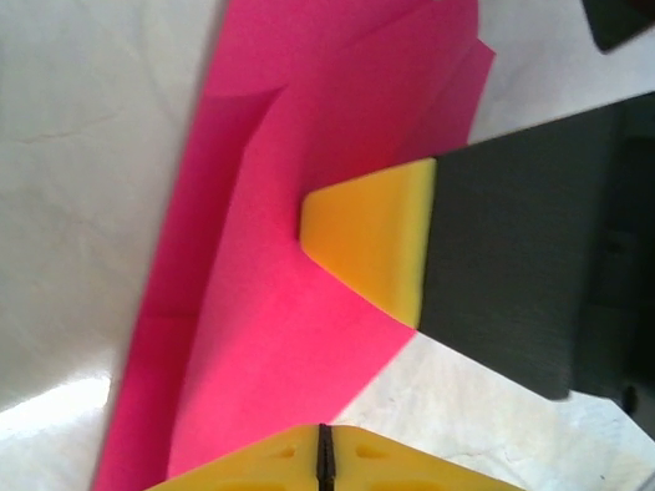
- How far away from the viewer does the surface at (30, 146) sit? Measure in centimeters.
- 8.6 cm.
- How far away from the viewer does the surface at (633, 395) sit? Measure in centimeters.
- 10.5 cm.
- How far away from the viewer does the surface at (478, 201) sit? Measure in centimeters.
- 9.4 cm.
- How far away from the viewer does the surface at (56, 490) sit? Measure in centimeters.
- 10.2 cm.
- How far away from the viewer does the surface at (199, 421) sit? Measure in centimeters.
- 12.2 cm.
